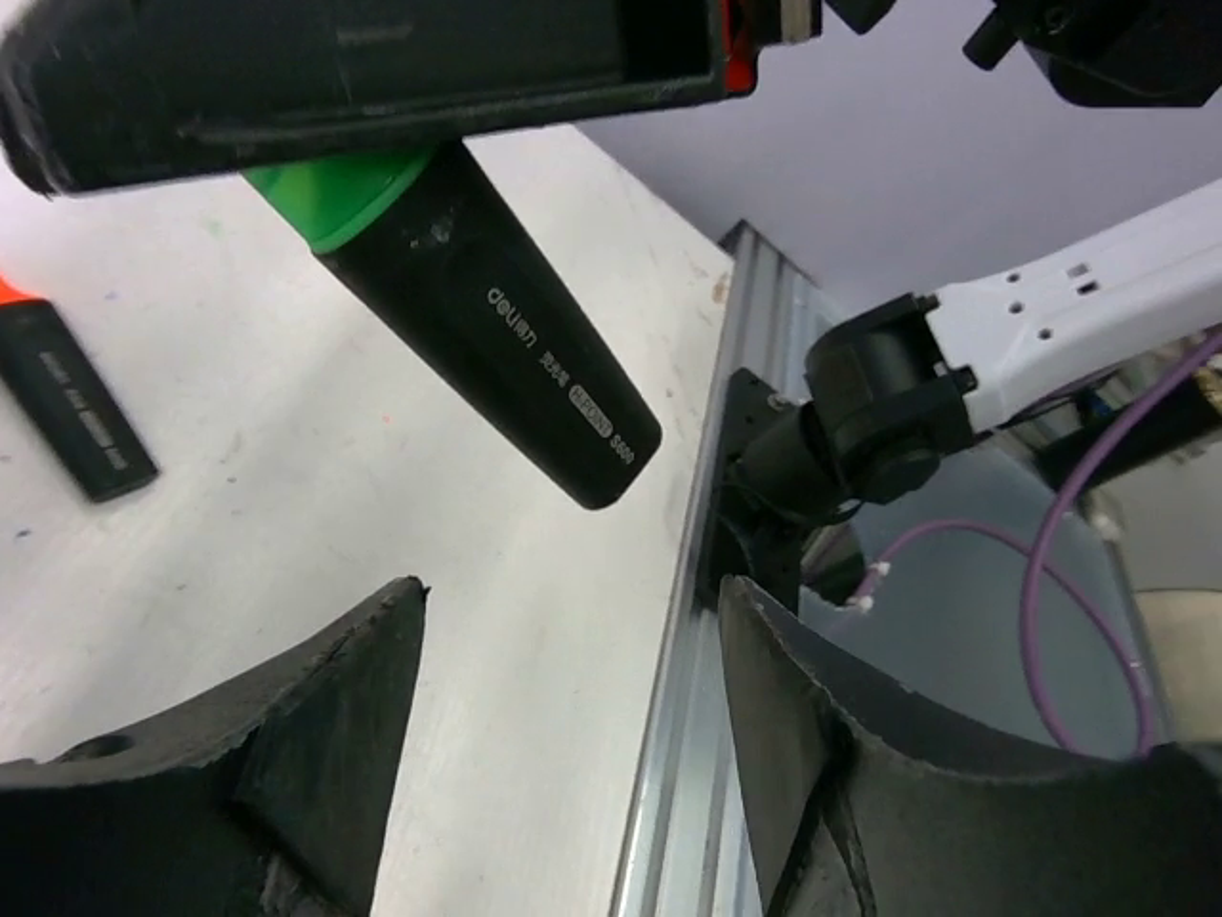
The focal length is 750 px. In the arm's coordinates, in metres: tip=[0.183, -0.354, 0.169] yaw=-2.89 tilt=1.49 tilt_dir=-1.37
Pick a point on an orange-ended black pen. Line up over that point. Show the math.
Orange-ended black pen: pixel (67, 390)
Going straight down, the gripper lands at: (329, 765)
Gap right in the picture ≈ -0.119 m
Gap up in the picture ≈ 0.101 m
Picture right, in the arm's axes = (cos(yaw), sin(yaw)) = (cos(-2.89), sin(-2.89)) = (-0.969, -0.249)
Picture up, in the arm's axes = (-sin(yaw), cos(yaw)) = (0.249, -0.969)
Move = gap right * picture right + gap up * picture up = -0.119 * (-0.969, -0.249) + 0.101 * (0.249, -0.969) = (0.140, -0.068) m
Target = tip + move = (0.183, -0.354) + (0.140, -0.068) = (0.323, -0.422) m
Distance to move = sqrt(0.140^2 + (-0.068)^2) = 0.156 m
Lined up before the move (within 0.02 m)? 0.156 >= 0.02, so no
